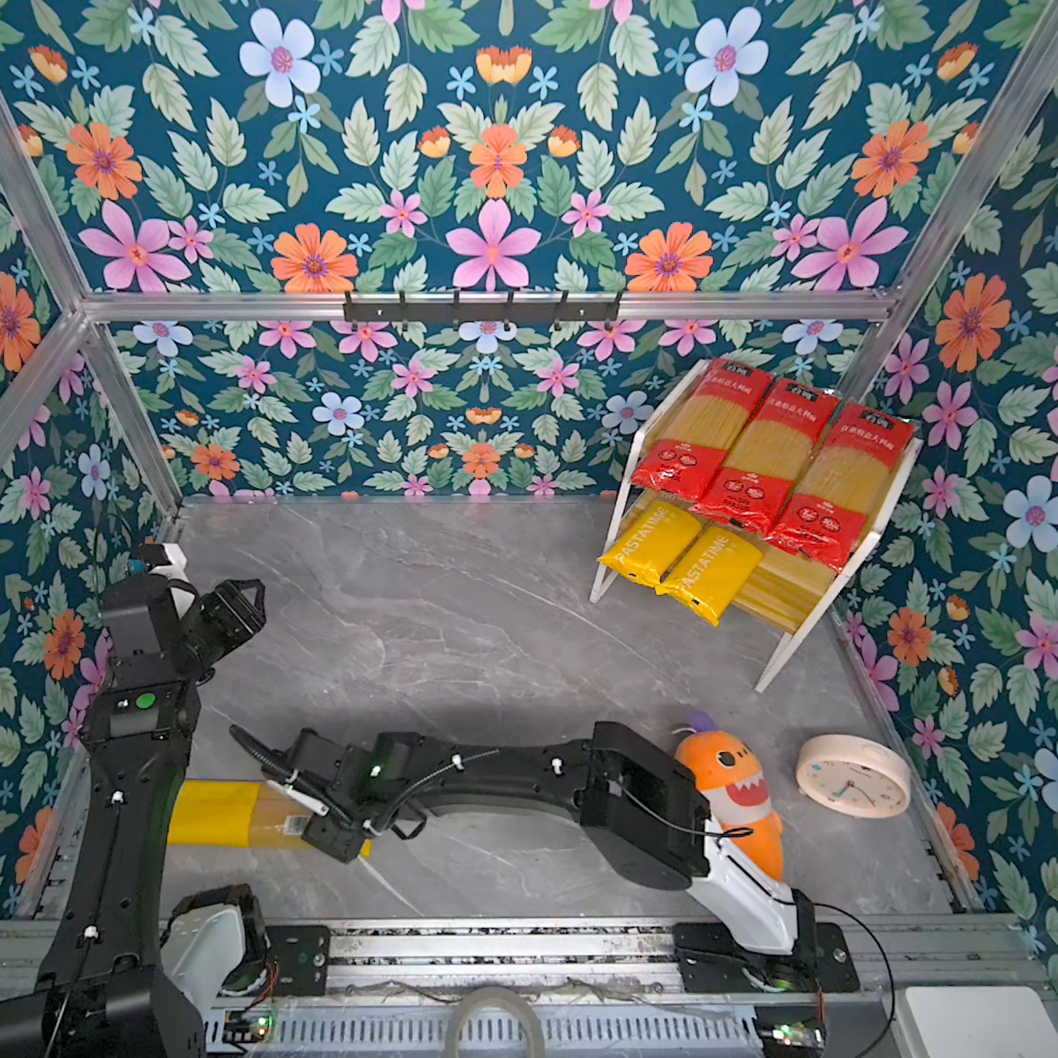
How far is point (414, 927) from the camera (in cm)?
78.8
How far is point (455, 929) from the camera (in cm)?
78.8
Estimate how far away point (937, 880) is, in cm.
82.6
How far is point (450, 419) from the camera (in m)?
1.13
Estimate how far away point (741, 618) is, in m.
0.89
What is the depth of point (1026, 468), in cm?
76.5
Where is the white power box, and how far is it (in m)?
(964, 1022), 1.243 m
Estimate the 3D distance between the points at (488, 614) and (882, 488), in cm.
57.1
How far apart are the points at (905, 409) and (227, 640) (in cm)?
100.3
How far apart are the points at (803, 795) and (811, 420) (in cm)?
49.8
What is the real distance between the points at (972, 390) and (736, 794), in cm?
60.6
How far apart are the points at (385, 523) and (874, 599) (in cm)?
83.0
